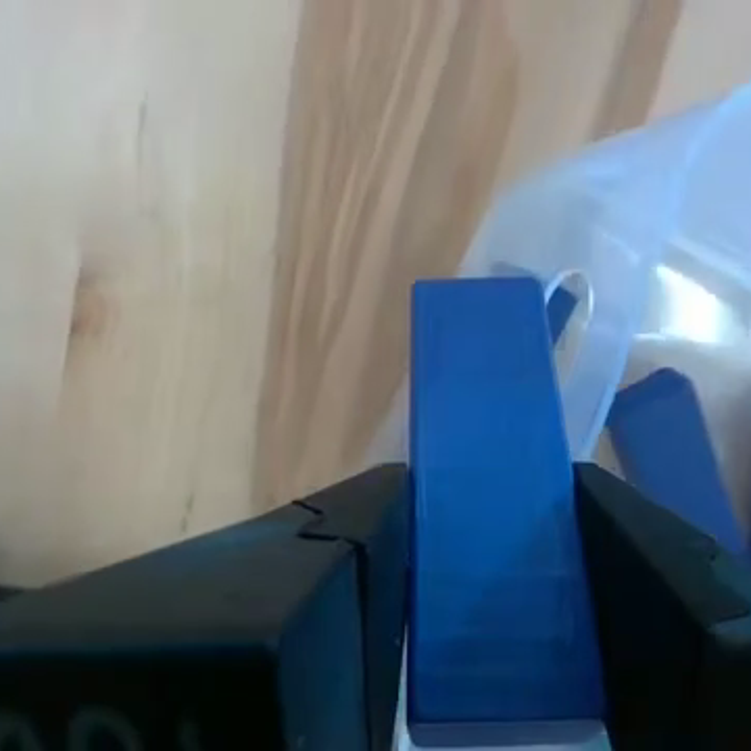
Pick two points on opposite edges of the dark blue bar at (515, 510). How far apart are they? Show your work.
True span ≈ 2.3 cm
Opposite edges: (412, 516), (575, 508)
Span in pixels = √((575 - 412)² + (516 - 508)²) = 163 px
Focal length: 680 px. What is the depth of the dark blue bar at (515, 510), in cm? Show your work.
Distance from the camera = focal length × true span / span in pixels = 680 × 2.3 / 163 = 9.6 cm
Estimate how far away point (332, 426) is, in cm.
21.0
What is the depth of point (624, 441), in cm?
21.3
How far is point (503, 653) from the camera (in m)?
0.084
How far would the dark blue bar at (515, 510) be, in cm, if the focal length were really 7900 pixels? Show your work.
Distance from the camera = focal length × true span / span in pixels = 7900 × 2.3 / 163 = 111.5 cm
